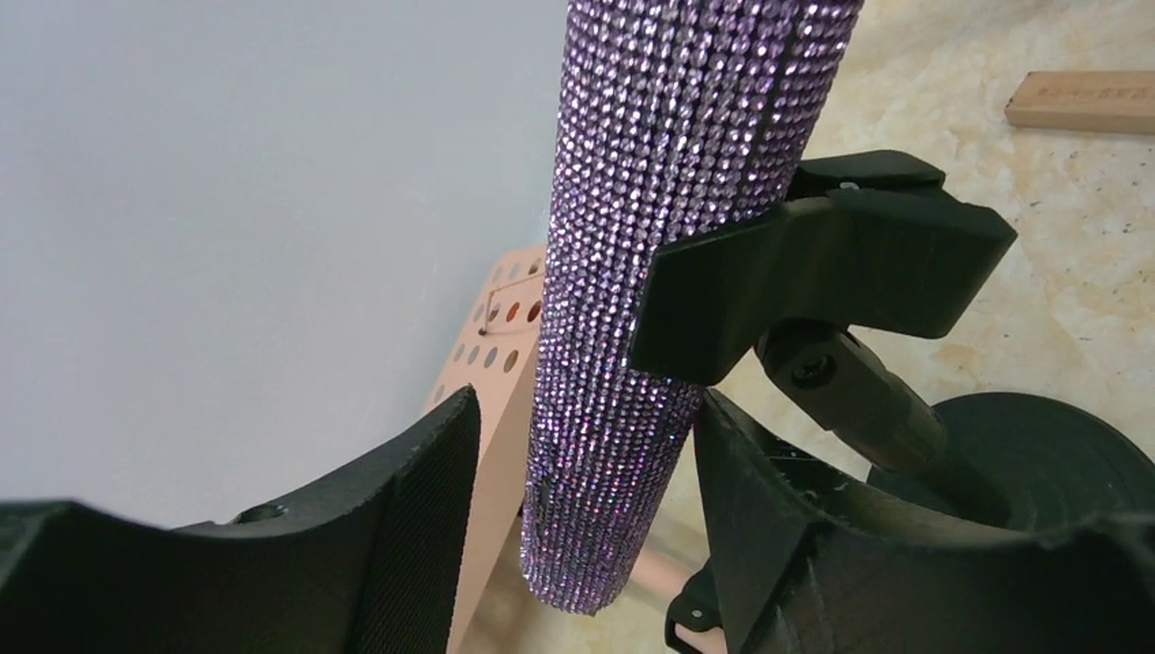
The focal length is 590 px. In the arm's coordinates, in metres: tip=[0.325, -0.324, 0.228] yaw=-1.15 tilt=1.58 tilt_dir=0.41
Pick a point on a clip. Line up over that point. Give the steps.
Clip: pixel (819, 267)
Where the gripper would land: (919, 585)
Error right in the picture ≈ 0.066 m (measured parallel to the ground, though from here the point appears left of the landing spot)
Error up in the picture ≈ -0.003 m
Picture right, in the arm's axes = (cos(yaw), sin(yaw)) = (cos(-1.15), sin(-1.15)) = (0.408, -0.913)
Picture up, in the arm's axes = (-sin(yaw), cos(yaw)) = (0.913, 0.408)
Move = error right * picture right + error up * picture up = 0.066 * (0.408, -0.913) + (-0.003) * (0.913, 0.408) = (0.024, -0.061) m
Goal = tip + move = (0.325, -0.324) + (0.024, -0.061) = (0.349, -0.385) m
Distance to move = sqrt(0.024^2 + (-0.061)^2) = 0.066 m
Already lined up (within 0.02 m)? 0.066 >= 0.02, so no
